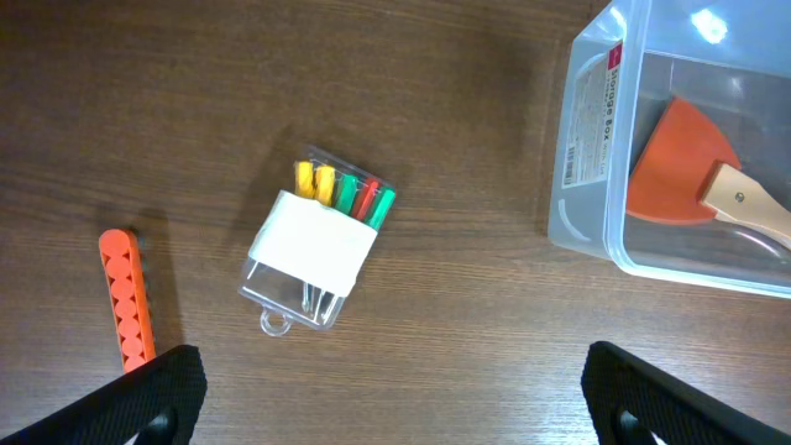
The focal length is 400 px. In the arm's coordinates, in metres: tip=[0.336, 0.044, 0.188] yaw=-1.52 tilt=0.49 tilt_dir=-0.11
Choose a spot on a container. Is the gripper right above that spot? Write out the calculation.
Container: pixel (314, 239)
Where the gripper would land: (372, 276)
Offset right in the picture ≈ -0.039 m
Offset up in the picture ≈ 0.027 m
Picture right, in the arm's axes = (cos(yaw), sin(yaw)) = (cos(-1.52), sin(-1.52)) = (0.051, -0.999)
Picture up, in the arm's axes = (-sin(yaw), cos(yaw)) = (0.999, 0.051)
Move = offset right × picture right + offset up × picture up = -0.039 × (0.051, -0.999) + 0.027 × (0.999, 0.051) = (0.025, 0.040) m
Goal = tip + move = (0.336, 0.044) + (0.025, 0.040) = (0.361, 0.084) m
Distance to move = √(0.025² + 0.040²) = 0.047 m
Lined up (within 0.02 m)? 0.047 ≥ 0.02, so no
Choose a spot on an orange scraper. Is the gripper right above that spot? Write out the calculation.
Orange scraper: pixel (690, 189)
Where the gripper would land: (372, 276)
Offset right in the picture ≈ 0.245 m
Offset up in the picture ≈ 0.067 m
Picture right, in the arm's axes = (cos(yaw), sin(yaw)) = (cos(-1.52), sin(-1.52)) = (0.051, -0.999)
Picture up, in the arm's axes = (-sin(yaw), cos(yaw)) = (0.999, 0.051)
Move = offset right × picture right + offset up × picture up = 0.245 × (0.051, -0.999) + 0.067 × (0.999, 0.051) = (0.079, -0.241) m
Goal = tip + move = (0.336, 0.044) + (0.079, -0.241) = (0.415, -0.197) m
Distance to move = √(0.079² + (-0.241)²) = 0.254 m
Lined up (within 0.02 m)? 0.254 ≥ 0.02, so no
